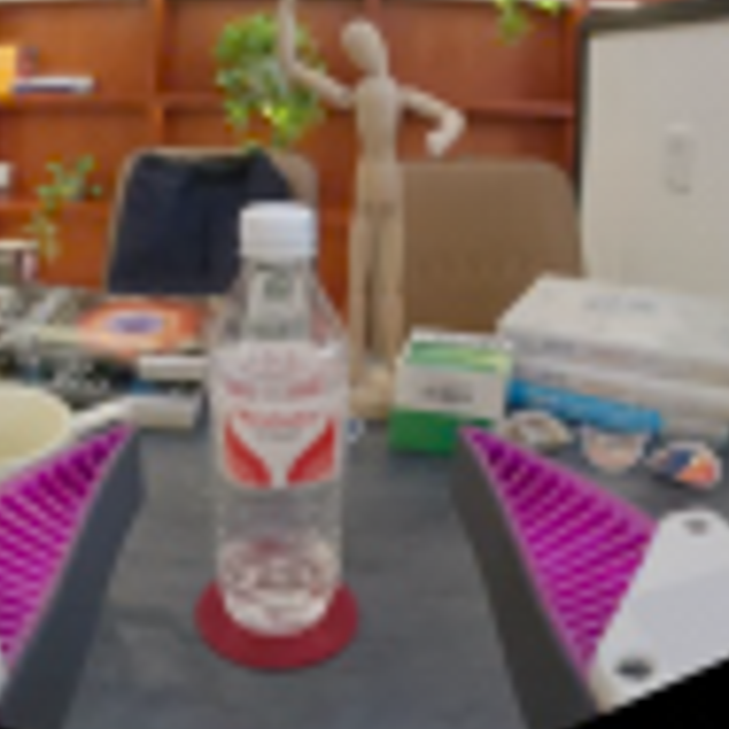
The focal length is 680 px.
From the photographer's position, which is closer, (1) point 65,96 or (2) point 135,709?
(2) point 135,709

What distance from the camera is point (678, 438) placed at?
1.719ft

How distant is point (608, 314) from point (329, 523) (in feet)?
1.255

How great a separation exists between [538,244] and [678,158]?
0.318 meters

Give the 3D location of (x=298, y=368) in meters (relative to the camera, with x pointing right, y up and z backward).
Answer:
(-0.027, -0.002, -0.279)

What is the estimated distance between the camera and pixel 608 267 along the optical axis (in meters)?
1.320

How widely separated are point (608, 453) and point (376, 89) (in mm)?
347

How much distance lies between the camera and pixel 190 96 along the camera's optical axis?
2254mm

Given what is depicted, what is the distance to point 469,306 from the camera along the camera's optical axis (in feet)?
4.040

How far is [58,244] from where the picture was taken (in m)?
2.501

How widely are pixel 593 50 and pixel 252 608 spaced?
1.332 metres

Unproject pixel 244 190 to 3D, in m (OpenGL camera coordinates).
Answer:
(-0.206, 0.296, -1.123)

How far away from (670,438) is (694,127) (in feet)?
2.083

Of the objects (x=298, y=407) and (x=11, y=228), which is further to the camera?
(x=11, y=228)

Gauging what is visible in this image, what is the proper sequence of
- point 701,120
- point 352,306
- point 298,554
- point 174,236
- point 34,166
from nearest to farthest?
point 298,554 < point 352,306 < point 701,120 < point 174,236 < point 34,166

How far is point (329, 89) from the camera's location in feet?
1.652

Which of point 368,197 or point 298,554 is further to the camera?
point 368,197

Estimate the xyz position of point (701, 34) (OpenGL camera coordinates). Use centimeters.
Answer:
(53.3, 45.5, -85.3)

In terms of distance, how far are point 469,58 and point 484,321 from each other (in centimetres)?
151.4

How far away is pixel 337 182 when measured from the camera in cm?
245.3

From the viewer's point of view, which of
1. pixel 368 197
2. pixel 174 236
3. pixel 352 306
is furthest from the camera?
pixel 174 236

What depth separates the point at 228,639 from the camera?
33.9 cm

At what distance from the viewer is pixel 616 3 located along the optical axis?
225.9 centimetres
